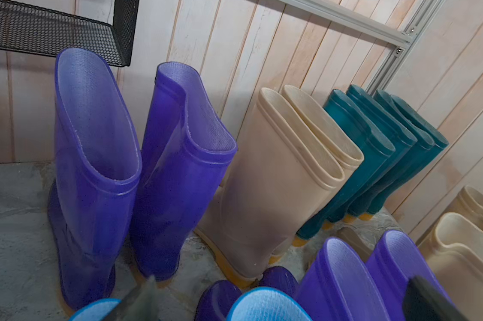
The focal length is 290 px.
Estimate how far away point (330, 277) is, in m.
0.213
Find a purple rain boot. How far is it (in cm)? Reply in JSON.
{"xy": [189, 147], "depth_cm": 26.5}
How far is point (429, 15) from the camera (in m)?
0.773
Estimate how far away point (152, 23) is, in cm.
47.5
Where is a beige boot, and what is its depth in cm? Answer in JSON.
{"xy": [286, 175], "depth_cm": 35.0}
